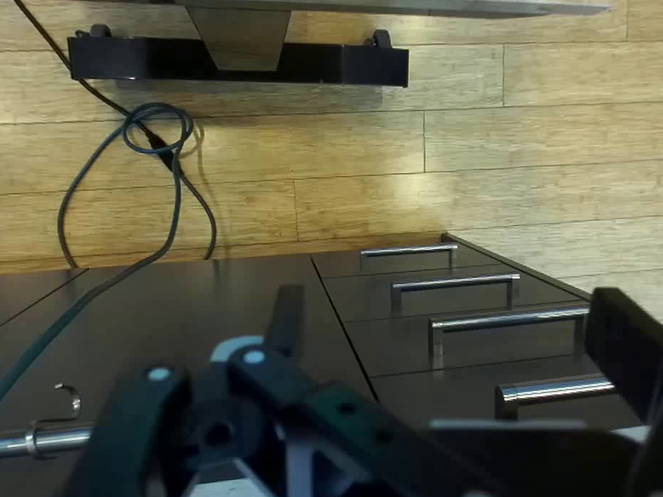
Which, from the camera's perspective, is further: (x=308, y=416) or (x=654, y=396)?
(x=654, y=396)

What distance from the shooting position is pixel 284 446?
0.326 feet

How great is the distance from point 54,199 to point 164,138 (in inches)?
9.88

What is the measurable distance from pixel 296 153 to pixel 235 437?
1.04 metres

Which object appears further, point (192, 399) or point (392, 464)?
point (192, 399)

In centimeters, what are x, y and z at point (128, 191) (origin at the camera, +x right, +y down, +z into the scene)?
(-41.6, -11.6, 109.2)

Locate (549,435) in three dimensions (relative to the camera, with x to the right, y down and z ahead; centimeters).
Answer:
(4.0, 3.4, 9.6)

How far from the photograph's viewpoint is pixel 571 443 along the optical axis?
93 millimetres

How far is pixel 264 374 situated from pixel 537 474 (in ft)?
0.18

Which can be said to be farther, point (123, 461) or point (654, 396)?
point (654, 396)

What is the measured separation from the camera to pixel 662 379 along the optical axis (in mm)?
123

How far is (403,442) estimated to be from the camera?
0.275 feet

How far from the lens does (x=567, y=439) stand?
0.310ft

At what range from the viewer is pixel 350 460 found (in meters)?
0.08

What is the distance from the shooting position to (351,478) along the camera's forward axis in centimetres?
8.2

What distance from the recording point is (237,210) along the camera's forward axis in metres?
1.13

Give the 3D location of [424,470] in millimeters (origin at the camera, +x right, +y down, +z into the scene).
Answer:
(13, 32, 75)

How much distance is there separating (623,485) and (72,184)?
1.15 m

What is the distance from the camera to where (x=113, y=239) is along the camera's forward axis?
1102 mm

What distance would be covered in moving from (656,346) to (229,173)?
1053 millimetres

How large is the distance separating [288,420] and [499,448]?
0.04 metres
